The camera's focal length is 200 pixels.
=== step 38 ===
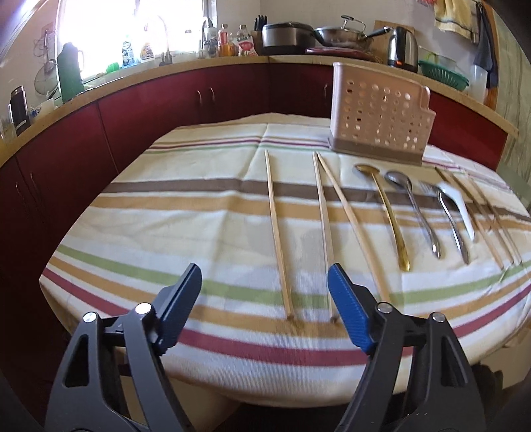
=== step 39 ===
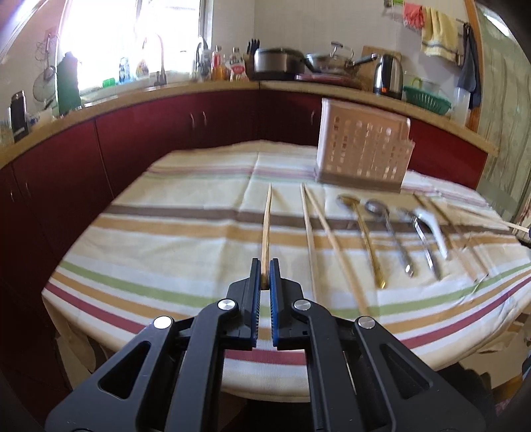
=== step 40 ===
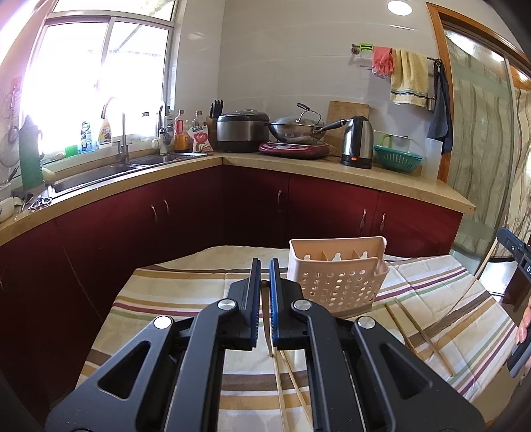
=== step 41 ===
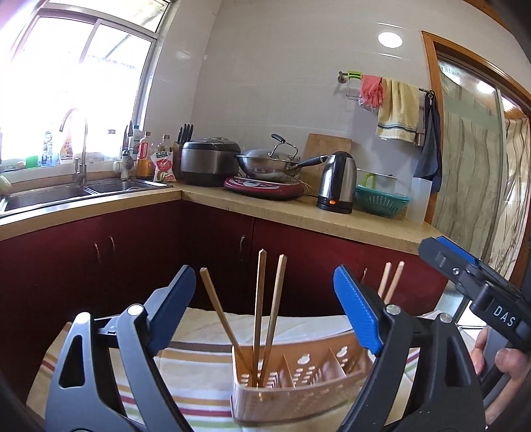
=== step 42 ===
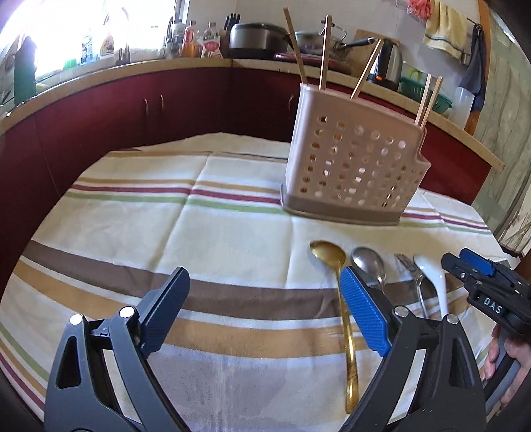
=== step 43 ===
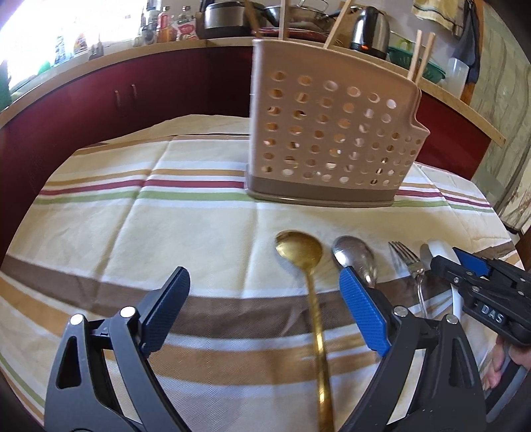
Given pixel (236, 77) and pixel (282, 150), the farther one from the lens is pixel (236, 77).
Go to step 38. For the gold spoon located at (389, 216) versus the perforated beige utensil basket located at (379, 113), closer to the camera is the gold spoon.
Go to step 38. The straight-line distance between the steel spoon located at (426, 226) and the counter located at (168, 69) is 76.9 centimeters.
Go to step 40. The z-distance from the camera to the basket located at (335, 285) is 29.5 centimeters.
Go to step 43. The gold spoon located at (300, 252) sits 15.4 centimeters from the camera.
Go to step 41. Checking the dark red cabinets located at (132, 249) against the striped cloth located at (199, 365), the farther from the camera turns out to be the dark red cabinets.
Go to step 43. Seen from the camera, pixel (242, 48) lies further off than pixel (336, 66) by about 44.9 centimeters.
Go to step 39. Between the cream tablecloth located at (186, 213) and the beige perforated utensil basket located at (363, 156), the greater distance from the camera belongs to the beige perforated utensil basket.
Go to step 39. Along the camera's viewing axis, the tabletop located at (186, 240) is 22.8 centimeters out.
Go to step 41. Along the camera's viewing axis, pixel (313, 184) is 106.6 centimeters out.
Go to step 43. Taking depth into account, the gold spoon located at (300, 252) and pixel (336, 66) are 14.1 centimeters apart.
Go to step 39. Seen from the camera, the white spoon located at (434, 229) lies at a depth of 23.6 centimeters.
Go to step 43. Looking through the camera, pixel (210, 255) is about 15.2 centimeters away.
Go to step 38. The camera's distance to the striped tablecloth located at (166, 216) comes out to 20.1 centimeters.
